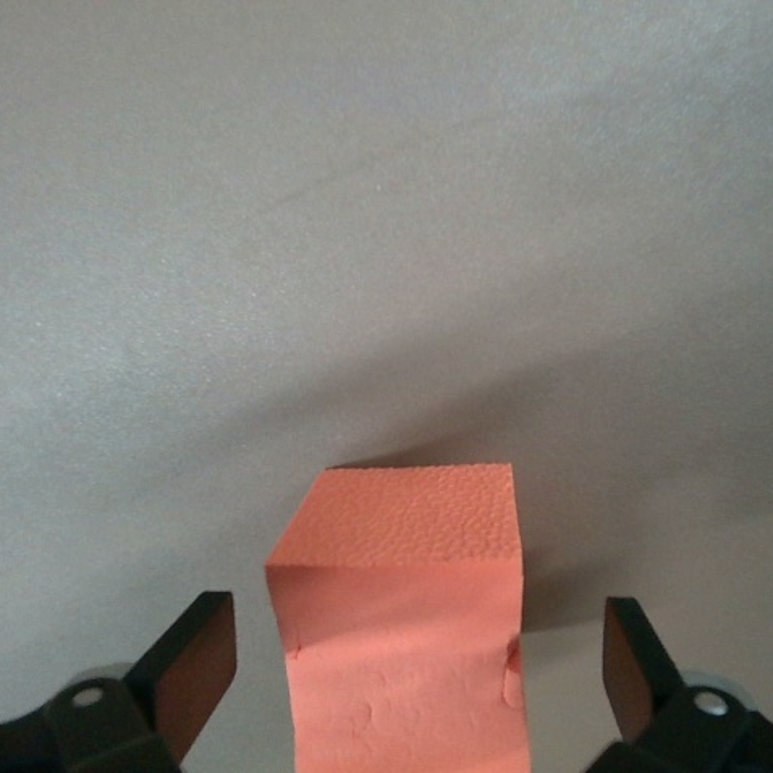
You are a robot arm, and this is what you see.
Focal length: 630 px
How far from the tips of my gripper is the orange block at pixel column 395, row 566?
~1.5 inches
